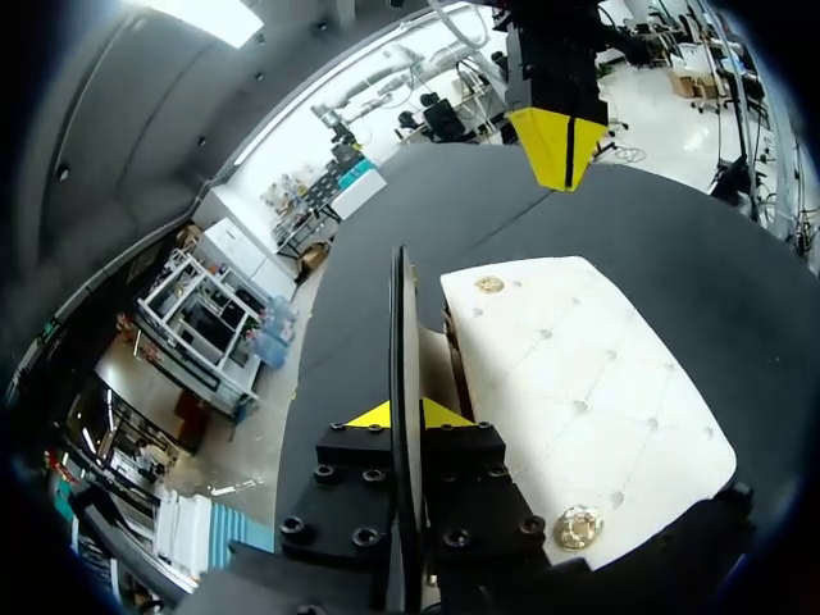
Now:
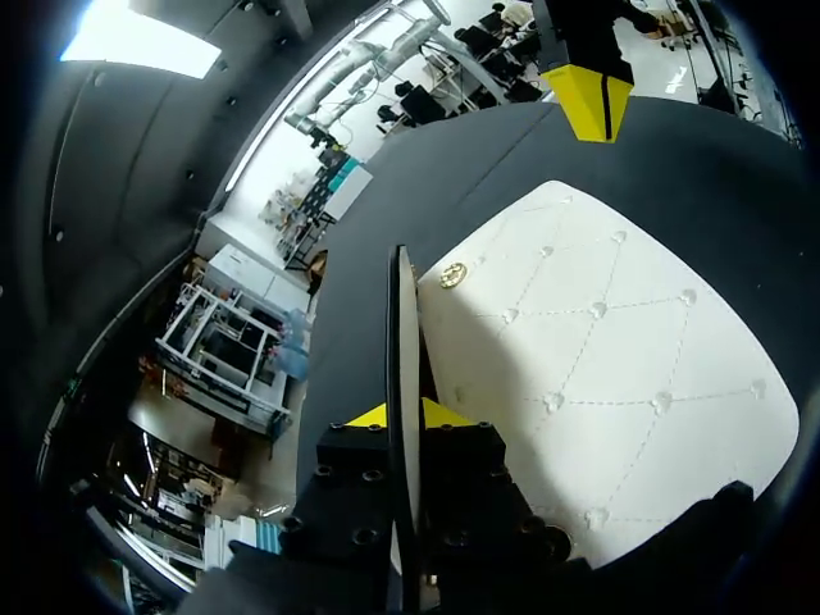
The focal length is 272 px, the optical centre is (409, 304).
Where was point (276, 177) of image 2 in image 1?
[286, 161]
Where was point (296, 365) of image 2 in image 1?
[272, 352]
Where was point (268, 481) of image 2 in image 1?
[225, 460]
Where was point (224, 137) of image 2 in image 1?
[245, 110]
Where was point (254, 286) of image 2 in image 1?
[243, 265]
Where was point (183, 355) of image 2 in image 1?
[162, 321]
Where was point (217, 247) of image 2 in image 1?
[214, 219]
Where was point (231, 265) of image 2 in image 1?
[225, 240]
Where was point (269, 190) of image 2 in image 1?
[276, 172]
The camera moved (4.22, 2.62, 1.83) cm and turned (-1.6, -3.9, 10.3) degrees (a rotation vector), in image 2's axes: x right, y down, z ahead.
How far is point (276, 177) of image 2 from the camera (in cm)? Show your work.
In image 1: (286, 161)
Lens distortion: too large to triangulate
Depth by eye ≈ 456.6 cm
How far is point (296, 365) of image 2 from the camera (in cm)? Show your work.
In image 1: (272, 352)
Lens distortion: too large to triangulate
Depth by eye ≈ 305.3 cm
